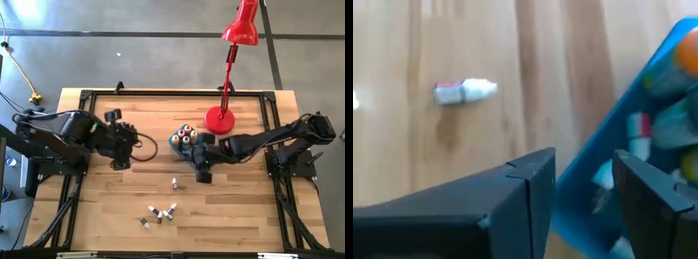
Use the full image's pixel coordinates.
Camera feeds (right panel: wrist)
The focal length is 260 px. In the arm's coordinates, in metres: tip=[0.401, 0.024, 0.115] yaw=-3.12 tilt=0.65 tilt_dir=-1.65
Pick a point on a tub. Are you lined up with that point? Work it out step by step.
Tub: pixel (623, 143)
Going straight down, the gripper lands at: (564, 174)
Gap right in the picture ~ 0.053 m
Gap up in the picture ~ 0.028 m
Picture right, in the arm's axes = (cos(yaw), sin(yaw)) = (cos(-3.12), sin(-3.12)) = (-1.000, -0.022)
Picture up, in the arm's axes = (-sin(yaw), cos(yaw)) = (0.022, -1.000)
Move = gap right * picture right + gap up * picture up = 0.053 * (-1.000, -0.022) + 0.028 * (0.022, -1.000) = (-0.052, -0.029) m
Target = tip + move = (0.401, 0.024) + (-0.052, -0.029) = (0.349, -0.005) m
Length of the move = sqrt((-0.052)**2 + (-0.029)**2) = 0.060 m
Lined up (within 0.02 m)? 0.060 >= 0.02, so no
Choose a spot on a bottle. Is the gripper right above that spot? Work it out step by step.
Bottle: pixel (463, 90)
Going straight down, the gripper lands at: (564, 174)
Gap right in the picture ~ -0.086 m
Gap up in the picture ~ 0.065 m
Picture right, in the arm's axes = (cos(yaw), sin(yaw)) = (cos(-3.12), sin(-3.12)) = (-1.000, -0.022)
Picture up, in the arm's axes = (-sin(yaw), cos(yaw)) = (0.022, -1.000)
Move = gap right * picture right + gap up * picture up = -0.086 * (-1.000, -0.022) + 0.065 * (0.022, -1.000) = (0.087, -0.063) m
Target = tip + move = (0.401, 0.024) + (0.087, -0.063) = (0.488, -0.039) m
Length of the move = sqrt(0.087**2 + (-0.063)**2) = 0.107 m
Lined up (within 0.02 m)? 0.107 >= 0.02, so no
